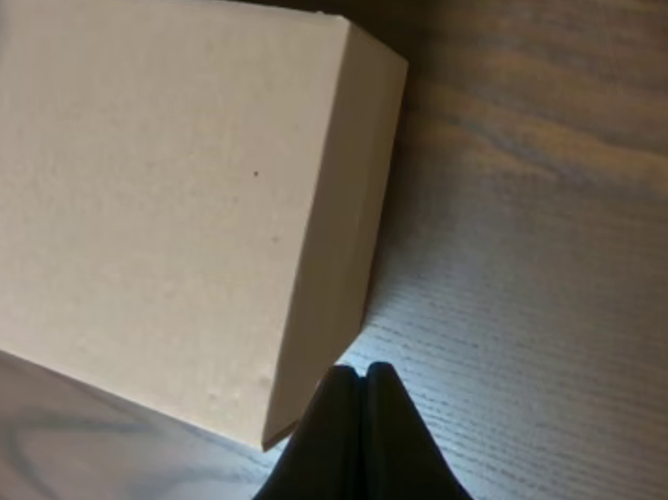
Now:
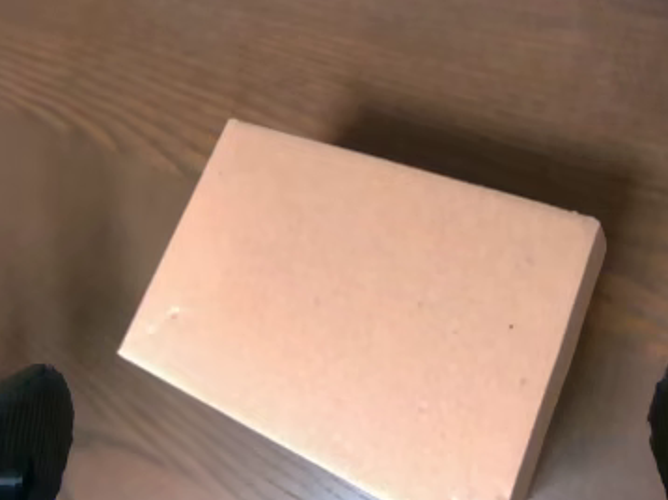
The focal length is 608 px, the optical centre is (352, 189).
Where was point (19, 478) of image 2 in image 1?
on the gripper
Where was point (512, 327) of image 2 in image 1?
[257, 178]
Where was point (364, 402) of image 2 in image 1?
[107, 293]
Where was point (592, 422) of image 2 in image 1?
[409, 247]
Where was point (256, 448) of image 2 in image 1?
hidden
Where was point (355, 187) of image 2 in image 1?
[51, 25]
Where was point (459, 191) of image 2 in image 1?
[177, 10]
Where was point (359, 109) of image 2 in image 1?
out of view
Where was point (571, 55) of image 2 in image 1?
out of view
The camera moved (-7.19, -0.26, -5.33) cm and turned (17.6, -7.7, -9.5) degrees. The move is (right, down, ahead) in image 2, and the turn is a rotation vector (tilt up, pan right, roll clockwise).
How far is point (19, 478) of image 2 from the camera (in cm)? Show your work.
In image 1: it moves with the camera, so can't triangulate
Depth by eye ~ 8.4 cm
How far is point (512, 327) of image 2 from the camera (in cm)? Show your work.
In image 1: (257, 178)
Lens distortion: small
Corrected for the turn = (257, 178) rotated by (-17.6, 7.7, 9.5) degrees = (325, 359)
Shift in x = 325 - 512 = -187 px
Pixels from centre = 325 - 352 = -27 px
Depth = (focal length * move right - pixels from centre * move ahead) / shift = (608 * (-7.19) - (-27) * (-5.33)) / (-187) = (-4371.52 - 143.91) / (-187) = -4515.43 / (-187) = 24.1 cm
